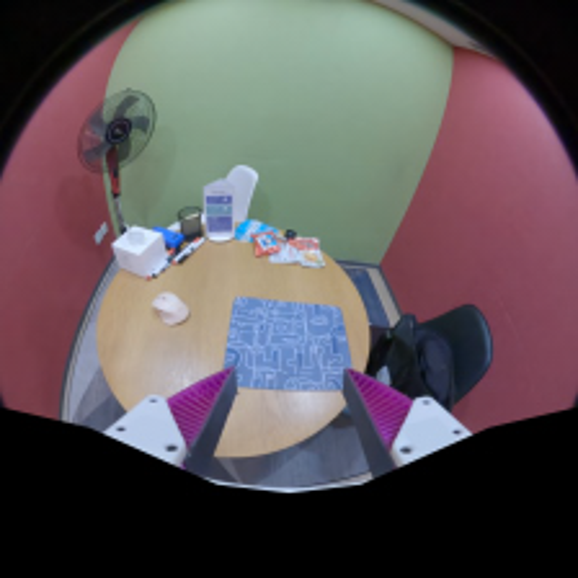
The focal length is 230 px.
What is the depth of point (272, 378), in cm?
46.2
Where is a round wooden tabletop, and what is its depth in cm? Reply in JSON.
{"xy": [156, 362], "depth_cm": 42.5}
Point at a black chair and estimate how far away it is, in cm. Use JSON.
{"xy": [470, 347], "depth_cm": 61.3}
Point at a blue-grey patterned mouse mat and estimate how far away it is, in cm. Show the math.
Pixel: (285, 339)
Opposite edges: (229, 340), (350, 353)
Span in the image = sqrt((350 - 229)^2 + (353 - 340)^2) = 122 px
Physical span: about 29.7 cm
Distance = focal length * physical span / span in the image = 230 * 29.7 / 122 = 56.0 cm
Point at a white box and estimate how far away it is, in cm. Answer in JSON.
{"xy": [135, 249], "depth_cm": 52.8}
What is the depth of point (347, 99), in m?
0.96
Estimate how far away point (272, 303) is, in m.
0.61
